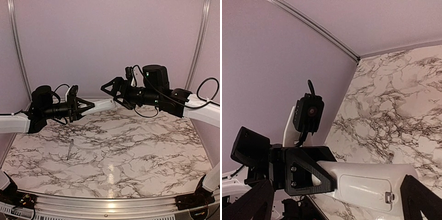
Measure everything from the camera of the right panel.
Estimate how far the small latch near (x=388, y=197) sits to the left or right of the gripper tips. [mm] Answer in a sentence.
To be in line with the small latch near (x=388, y=197), the fingertips should slide 38 millimetres right.
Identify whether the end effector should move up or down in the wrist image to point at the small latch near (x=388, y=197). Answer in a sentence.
For the fingers to point right at the small latch near (x=388, y=197), the wrist-cam view says move down.
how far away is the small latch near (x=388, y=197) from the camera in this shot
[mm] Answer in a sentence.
By my estimate, the small latch near (x=388, y=197) is 99 millimetres from the camera.
